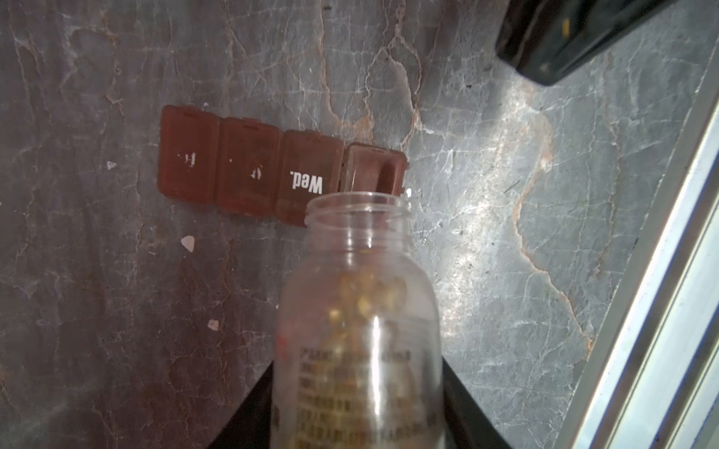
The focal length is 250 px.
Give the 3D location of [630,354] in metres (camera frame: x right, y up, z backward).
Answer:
(0.148, -0.066, -0.136)

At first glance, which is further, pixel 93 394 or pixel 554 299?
pixel 93 394

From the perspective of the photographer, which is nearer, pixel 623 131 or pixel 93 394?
pixel 623 131

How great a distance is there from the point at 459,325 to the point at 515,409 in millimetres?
58

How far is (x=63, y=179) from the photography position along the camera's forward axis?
0.485 feet

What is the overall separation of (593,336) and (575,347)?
11 millimetres

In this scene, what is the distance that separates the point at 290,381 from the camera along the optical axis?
0.063 meters

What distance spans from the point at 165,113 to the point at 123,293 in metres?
0.111

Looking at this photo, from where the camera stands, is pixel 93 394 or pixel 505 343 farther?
pixel 93 394

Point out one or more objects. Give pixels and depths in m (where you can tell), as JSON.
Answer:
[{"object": "pills", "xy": [365, 305]}, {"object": "clear bottle", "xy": [360, 272]}, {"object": "pill box", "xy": [249, 171], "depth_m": 0.115}]

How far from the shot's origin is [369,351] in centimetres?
5.9

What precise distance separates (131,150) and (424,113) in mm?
163

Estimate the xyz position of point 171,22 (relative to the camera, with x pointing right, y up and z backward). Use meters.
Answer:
(-0.096, 0.098, -0.131)

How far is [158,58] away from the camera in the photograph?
0.440 ft

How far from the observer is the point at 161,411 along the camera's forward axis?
16.5 centimetres

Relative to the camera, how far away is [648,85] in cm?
11.8

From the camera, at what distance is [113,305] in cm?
15.7

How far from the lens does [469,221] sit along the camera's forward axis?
133 millimetres
